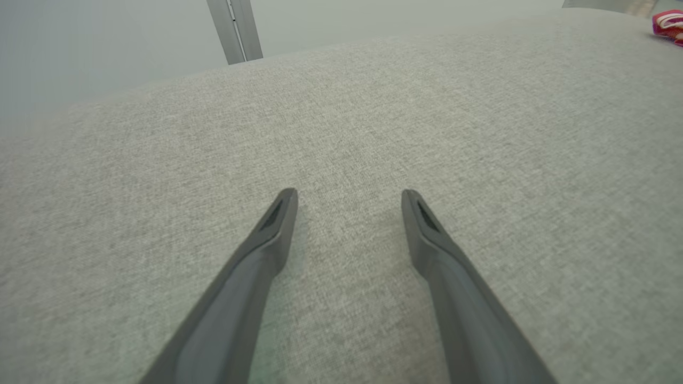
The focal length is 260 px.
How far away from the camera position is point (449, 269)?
0.234 feet

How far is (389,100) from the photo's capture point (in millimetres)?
170

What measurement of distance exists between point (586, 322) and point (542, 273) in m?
0.018

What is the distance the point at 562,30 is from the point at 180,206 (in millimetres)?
397

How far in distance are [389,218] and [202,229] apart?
0.249ft

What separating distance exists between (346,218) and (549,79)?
0.190 meters

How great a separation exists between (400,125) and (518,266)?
0.091 m

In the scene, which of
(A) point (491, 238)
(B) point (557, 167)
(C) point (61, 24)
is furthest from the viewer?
(C) point (61, 24)

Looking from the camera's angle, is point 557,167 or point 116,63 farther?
point 116,63

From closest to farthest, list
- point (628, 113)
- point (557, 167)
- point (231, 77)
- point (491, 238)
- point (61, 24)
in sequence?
1. point (491, 238)
2. point (557, 167)
3. point (628, 113)
4. point (231, 77)
5. point (61, 24)

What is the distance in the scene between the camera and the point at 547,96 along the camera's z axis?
0.168 metres

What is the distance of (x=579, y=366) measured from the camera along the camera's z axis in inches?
2.77

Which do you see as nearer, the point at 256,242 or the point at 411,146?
the point at 256,242

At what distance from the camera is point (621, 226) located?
0.328ft

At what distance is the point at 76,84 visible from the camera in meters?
0.444

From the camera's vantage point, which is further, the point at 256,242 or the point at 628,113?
the point at 628,113

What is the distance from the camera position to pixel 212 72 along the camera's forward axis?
24.2 centimetres

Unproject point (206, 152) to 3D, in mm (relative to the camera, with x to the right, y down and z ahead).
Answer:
(-73, -15, 140)

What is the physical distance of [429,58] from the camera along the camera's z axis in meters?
0.221

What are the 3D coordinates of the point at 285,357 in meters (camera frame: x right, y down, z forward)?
(-0.017, 0.051, 0.074)

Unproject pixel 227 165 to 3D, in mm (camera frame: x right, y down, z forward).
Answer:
(-58, -8, 132)

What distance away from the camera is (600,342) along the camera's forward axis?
74 mm

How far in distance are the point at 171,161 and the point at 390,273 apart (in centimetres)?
12.4
